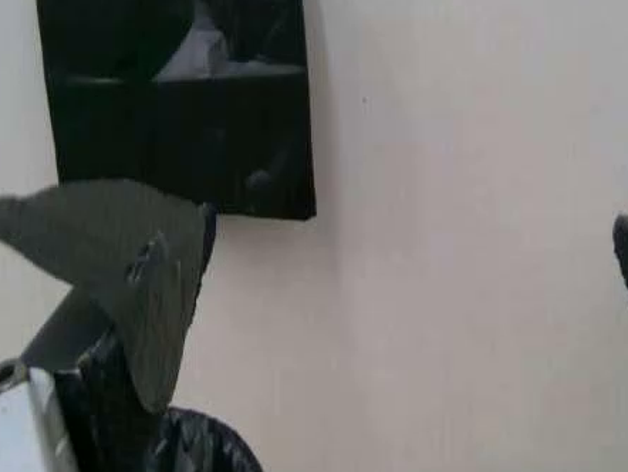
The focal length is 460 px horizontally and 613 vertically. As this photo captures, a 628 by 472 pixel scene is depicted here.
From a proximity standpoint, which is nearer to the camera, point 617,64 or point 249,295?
point 617,64

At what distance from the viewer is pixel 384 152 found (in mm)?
536

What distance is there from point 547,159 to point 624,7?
0.472ft

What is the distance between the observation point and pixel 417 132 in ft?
1.72

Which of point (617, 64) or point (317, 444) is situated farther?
point (317, 444)

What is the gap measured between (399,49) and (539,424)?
39.6 centimetres

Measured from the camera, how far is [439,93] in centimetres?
51.1

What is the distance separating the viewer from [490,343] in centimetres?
55.9

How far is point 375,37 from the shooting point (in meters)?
0.51

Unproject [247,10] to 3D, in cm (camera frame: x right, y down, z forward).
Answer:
(-6.8, -17.6, 48.2)

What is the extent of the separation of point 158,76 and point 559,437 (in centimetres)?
59.2

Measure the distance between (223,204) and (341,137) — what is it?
148 mm

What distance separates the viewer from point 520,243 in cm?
52.8

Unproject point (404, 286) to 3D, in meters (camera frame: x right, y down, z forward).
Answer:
(0.112, 0.046, 0.564)

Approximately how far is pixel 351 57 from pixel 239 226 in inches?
8.15

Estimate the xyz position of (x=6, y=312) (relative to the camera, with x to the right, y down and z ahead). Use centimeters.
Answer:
(-41.4, 7.6, 66.4)

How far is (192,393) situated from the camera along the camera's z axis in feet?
2.12

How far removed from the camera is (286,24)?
1.526 ft

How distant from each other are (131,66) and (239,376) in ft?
1.04

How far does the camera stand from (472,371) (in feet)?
1.87
